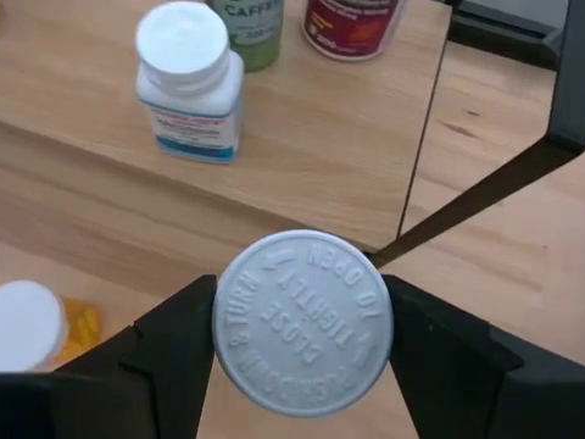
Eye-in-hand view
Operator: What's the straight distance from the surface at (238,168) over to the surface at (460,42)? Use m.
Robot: Around 0.234 m.
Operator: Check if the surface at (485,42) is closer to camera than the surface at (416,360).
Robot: No.
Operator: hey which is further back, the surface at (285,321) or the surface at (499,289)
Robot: The surface at (499,289).
